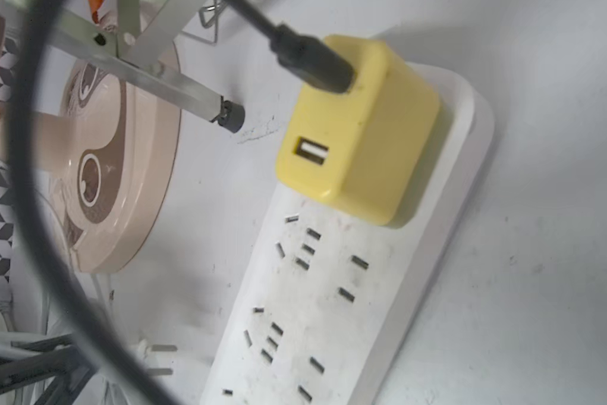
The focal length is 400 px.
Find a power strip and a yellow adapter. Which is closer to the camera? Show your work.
Power strip: at (333, 286), depth ≈ 14.9 cm
Yellow adapter: at (349, 152), depth ≈ 10.0 cm
Comparison: 10.0 < 14.9
Answer: yellow adapter
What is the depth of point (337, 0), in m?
0.187
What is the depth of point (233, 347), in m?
0.179
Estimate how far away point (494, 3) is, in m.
0.142
